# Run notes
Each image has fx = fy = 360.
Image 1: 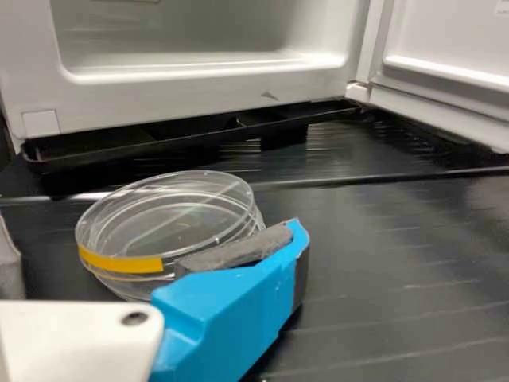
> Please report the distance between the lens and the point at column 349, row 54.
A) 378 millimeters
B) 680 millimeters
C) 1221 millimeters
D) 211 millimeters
A)
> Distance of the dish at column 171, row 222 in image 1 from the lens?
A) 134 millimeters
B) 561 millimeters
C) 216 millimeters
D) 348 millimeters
C)
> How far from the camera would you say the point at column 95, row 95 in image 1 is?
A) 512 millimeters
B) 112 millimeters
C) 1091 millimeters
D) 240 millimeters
D)
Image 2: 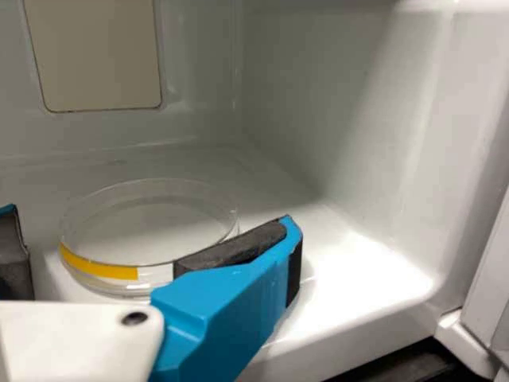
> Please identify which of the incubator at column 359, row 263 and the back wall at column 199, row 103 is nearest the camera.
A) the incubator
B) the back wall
A)
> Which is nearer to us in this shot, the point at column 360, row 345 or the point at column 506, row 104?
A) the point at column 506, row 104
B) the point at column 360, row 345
A)
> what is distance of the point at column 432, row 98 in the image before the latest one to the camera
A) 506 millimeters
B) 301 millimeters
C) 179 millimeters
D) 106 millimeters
B)
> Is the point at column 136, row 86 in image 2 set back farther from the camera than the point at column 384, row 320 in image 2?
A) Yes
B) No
A)
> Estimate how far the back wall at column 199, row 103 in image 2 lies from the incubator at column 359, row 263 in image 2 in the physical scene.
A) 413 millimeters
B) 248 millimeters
B)
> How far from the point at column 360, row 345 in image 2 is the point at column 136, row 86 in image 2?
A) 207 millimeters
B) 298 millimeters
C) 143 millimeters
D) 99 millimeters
B)
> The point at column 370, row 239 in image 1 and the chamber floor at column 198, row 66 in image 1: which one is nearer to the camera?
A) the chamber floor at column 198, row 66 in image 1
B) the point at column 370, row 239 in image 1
B)
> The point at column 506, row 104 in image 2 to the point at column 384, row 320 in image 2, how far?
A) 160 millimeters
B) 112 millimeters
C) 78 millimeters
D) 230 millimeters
B)
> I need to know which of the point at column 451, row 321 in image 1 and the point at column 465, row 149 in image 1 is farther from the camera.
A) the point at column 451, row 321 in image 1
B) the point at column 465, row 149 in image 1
B)
